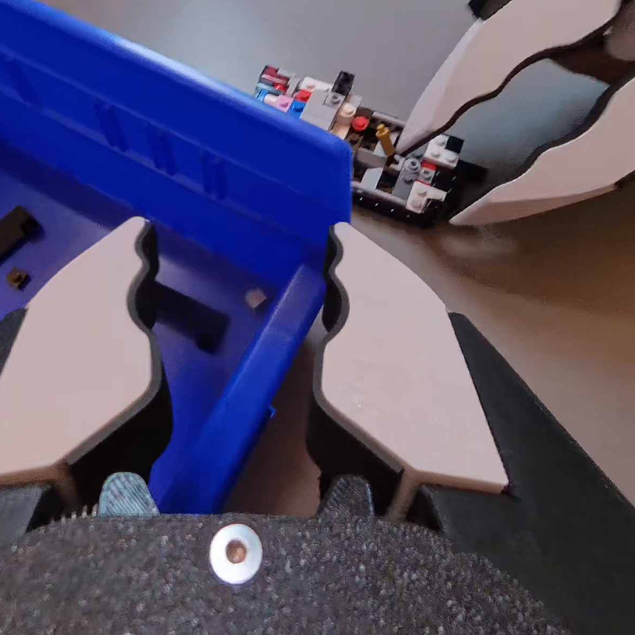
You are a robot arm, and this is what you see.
what is distance of pixel column 440, row 422 to the camera
Options: 108 millimeters | 54 millimeters | 38 millimeters | 76 millimeters
76 millimeters
what is distance of pixel column 312, row 487 to the camera
Options: 49 millimeters | 25 millimeters | 97 millimeters | 193 millimeters
193 millimeters
what is distance of pixel column 295, row 227 to the camera
Options: 157 millimeters | 109 millimeters
157 millimeters
